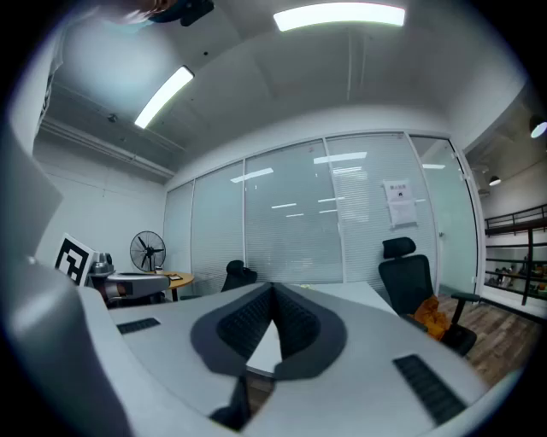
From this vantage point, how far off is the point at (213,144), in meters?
About 2.077 m

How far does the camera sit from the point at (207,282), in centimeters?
About 167.4 cm

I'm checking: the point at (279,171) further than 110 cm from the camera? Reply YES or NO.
YES

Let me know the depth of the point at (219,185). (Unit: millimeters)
About 1831 mm

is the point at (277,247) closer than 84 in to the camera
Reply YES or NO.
YES

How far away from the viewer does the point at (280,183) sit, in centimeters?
About 148.9 cm

